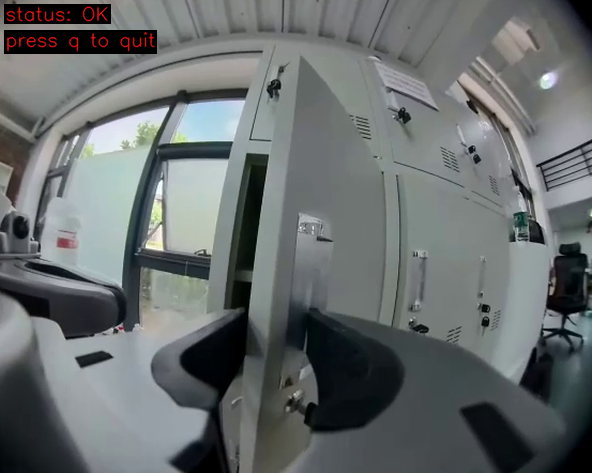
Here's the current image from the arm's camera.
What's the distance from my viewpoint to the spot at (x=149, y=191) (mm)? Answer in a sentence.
The photo places the spot at (x=149, y=191) at a depth of 873 mm.
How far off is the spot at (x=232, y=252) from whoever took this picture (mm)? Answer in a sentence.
Looking through the camera, the spot at (x=232, y=252) is about 245 mm away.
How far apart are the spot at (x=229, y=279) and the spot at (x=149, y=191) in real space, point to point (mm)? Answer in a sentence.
The vector from the spot at (x=229, y=279) to the spot at (x=149, y=191) has a length of 1208 mm.
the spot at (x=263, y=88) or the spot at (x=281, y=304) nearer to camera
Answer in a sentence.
The spot at (x=263, y=88) and the spot at (x=281, y=304) differ in depth, and the closer of them is the spot at (x=281, y=304).
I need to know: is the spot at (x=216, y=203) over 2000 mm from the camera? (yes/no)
No.
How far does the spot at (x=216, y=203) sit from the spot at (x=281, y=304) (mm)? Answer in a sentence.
The actual distance between the spot at (x=281, y=304) and the spot at (x=216, y=203) is close to 1145 mm.
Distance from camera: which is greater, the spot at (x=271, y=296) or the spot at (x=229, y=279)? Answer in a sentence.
Looking at the spot at (x=271, y=296) and the spot at (x=229, y=279), the one further back is the spot at (x=229, y=279).
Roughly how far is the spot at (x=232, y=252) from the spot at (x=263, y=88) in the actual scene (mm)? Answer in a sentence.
In the real scene, the spot at (x=232, y=252) and the spot at (x=263, y=88) are separated by 362 mm, point to point.
